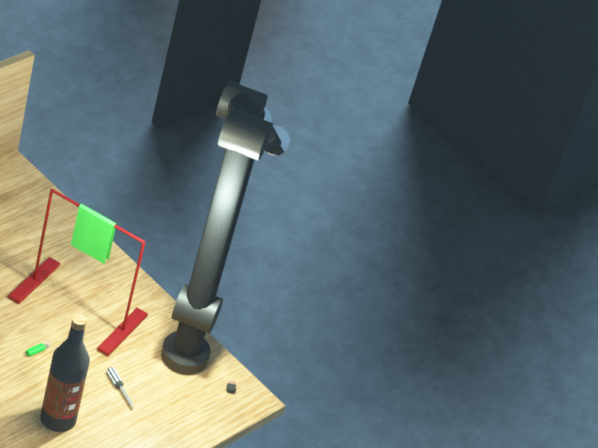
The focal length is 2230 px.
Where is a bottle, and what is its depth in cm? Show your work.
Pixel: (66, 379)
Opposite edges: (50, 369), (86, 376)
Size in the image = sqrt((86 - 50)^2 + (376 - 369)^2) = 37 px
True size: about 7.4 cm
Distance from the camera = focal length * true size / size in the image = 2230 * 7.4 / 37 = 446.0 cm
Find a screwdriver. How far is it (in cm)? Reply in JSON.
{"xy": [118, 382], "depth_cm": 472.7}
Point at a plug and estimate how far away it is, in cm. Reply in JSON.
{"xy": [37, 349], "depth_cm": 475.1}
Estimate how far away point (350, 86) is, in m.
6.707
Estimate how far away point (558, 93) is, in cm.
623.2
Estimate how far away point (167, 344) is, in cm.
481.2
